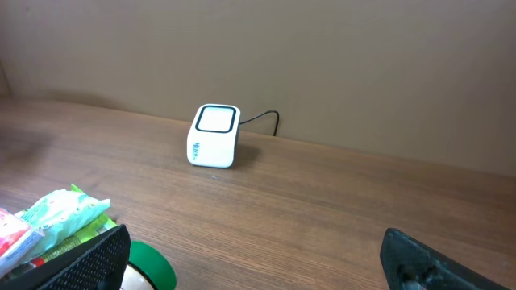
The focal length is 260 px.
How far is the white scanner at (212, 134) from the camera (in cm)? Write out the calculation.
True span ≈ 9.2 cm
Opposite edges: (188, 133), (237, 137)
Span in the image = √((237 − 188)² + (137 − 133)²) = 49 px
Distance from the camera = focal length × true span ÷ span in the image = 260 × 9.2 ÷ 49 = 48.8 cm
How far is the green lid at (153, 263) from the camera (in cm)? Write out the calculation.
True span ≈ 2.1 cm
Opposite edges: (144, 273), (162, 255)
Span in the image = √((162 − 144)² + (273 − 255)²) = 25 px
Distance from the camera = focal length × true span ÷ span in the image = 260 × 2.1 ÷ 25 = 21.8 cm
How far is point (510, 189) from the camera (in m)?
0.490
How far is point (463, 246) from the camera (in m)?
0.353
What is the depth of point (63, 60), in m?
0.741
